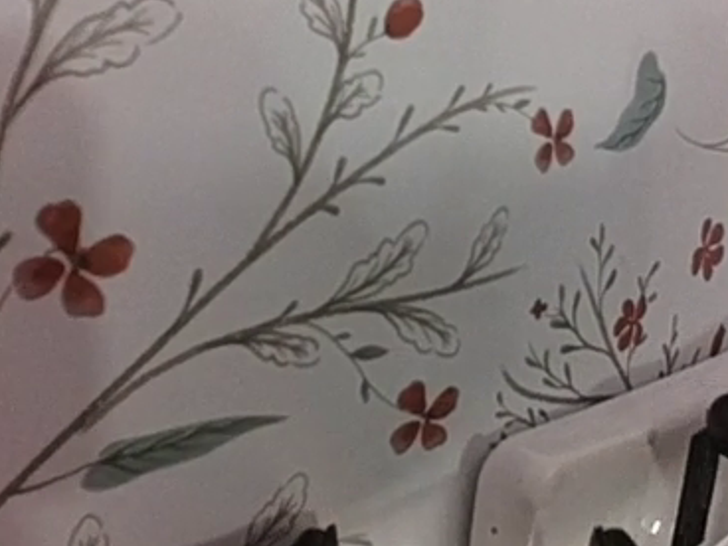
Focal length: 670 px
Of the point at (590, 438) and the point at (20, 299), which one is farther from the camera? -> point at (590, 438)
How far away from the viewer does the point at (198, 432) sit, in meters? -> 0.090
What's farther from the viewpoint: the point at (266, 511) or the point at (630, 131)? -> point at (630, 131)
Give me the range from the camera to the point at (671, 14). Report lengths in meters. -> 0.131
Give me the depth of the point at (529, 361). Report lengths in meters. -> 0.124
